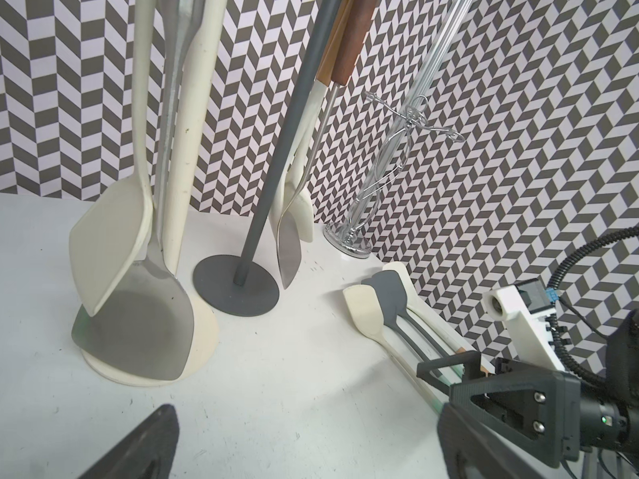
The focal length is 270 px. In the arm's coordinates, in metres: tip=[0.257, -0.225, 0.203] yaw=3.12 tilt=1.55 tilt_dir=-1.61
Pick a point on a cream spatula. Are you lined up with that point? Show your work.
Cream spatula: at (109, 248)
Spot straight below the gripper: below the image
Offset right in the image ≈ -0.130 m
Offset up in the image ≈ 0.121 m
Image right, in the arm's axes = (cos(yaw), sin(yaw)) = (cos(3.12), sin(3.12)) = (-1.000, 0.022)
Image up, in the arm's axes = (-sin(yaw), cos(yaw)) = (-0.022, -1.000)
Move = offset right * image right + offset up * image up = -0.130 * (-1.000, 0.022) + 0.121 * (-0.022, -1.000) = (0.127, -0.124) m
New position = tip + move = (0.257, -0.225) + (0.127, -0.124) = (0.384, -0.349) m
Distance to move = sqrt(0.127^2 + (-0.124)^2) = 0.177 m
Lined up (within 0.02 m)? 0.177 >= 0.02, so no
